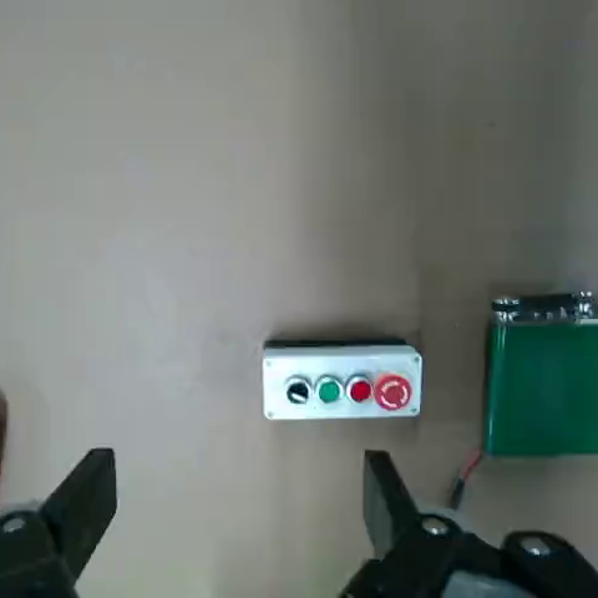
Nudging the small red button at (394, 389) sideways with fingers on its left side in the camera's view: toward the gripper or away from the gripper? Away from the gripper.
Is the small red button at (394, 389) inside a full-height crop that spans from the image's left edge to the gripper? No.
